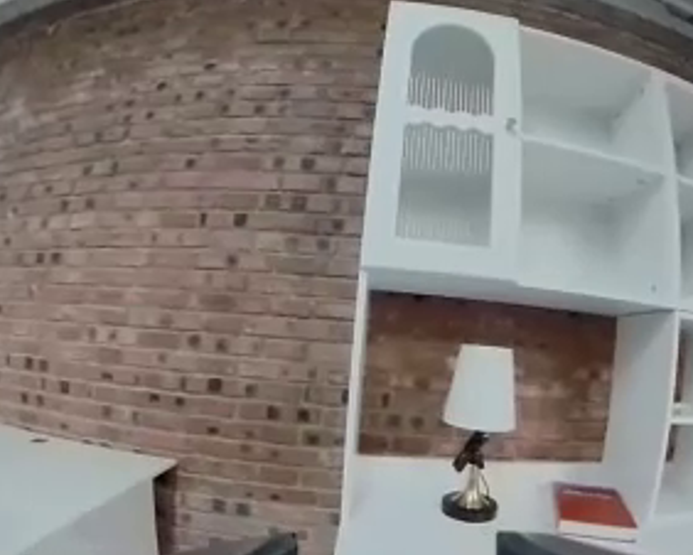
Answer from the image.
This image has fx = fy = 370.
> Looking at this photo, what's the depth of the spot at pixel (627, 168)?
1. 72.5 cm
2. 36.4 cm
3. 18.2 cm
1.
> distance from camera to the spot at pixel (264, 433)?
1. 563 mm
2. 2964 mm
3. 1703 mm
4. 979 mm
4.
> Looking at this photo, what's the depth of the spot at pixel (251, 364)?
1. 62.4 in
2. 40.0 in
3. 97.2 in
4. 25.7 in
2.
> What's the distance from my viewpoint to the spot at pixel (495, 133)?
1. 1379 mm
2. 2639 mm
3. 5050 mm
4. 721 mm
4.
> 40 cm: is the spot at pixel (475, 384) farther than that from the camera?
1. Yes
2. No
1.
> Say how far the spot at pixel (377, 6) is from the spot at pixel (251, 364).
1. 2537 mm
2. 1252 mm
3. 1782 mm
2.
